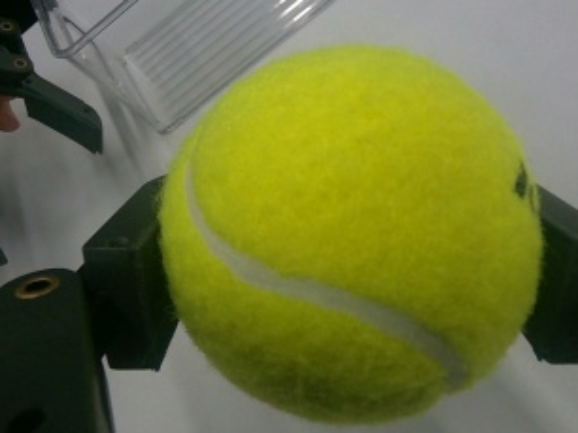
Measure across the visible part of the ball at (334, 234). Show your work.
Real size: about 6.1 cm
Endpoints: (161, 234), (541, 234)
Apparent size = 541 - 161 = 380 px
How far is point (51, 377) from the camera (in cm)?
5.3
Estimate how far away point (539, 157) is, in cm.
16.6
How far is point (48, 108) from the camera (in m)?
0.193
